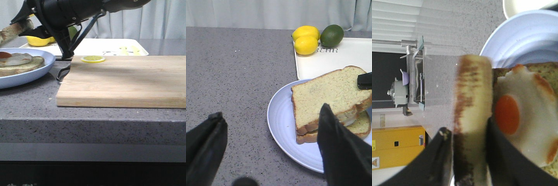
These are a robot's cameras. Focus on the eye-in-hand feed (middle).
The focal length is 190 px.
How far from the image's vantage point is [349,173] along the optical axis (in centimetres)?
8.1

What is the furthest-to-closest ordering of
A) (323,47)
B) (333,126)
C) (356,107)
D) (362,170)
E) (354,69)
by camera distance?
1. (323,47)
2. (354,69)
3. (356,107)
4. (333,126)
5. (362,170)

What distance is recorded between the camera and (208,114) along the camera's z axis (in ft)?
1.280

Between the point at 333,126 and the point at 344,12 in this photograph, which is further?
the point at 344,12

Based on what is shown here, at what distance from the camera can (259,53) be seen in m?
0.587

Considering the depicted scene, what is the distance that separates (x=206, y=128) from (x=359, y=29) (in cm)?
78.6

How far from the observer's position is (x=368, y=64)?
55.4 centimetres

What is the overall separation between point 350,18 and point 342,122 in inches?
21.04

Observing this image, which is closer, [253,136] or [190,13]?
[253,136]

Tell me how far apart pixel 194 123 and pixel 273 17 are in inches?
19.58

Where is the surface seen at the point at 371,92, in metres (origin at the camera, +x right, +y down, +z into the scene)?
(0.148, -0.001, 0.310)

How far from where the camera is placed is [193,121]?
37.6 centimetres

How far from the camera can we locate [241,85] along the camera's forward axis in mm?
465

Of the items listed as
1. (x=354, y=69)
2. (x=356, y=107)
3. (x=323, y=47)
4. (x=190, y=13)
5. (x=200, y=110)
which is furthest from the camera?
(x=190, y=13)

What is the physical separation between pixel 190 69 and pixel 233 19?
0.981ft

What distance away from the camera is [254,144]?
1.125 feet

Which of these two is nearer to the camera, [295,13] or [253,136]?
[253,136]

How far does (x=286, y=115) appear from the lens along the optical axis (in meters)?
0.388

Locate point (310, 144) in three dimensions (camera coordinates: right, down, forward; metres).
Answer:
(0.055, 0.091, 0.344)

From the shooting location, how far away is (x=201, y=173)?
8.2 centimetres

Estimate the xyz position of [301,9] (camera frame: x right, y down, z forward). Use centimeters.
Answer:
(8.3, -30.6, 68.4)

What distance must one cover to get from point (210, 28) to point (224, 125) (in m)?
0.702

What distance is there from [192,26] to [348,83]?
0.642m
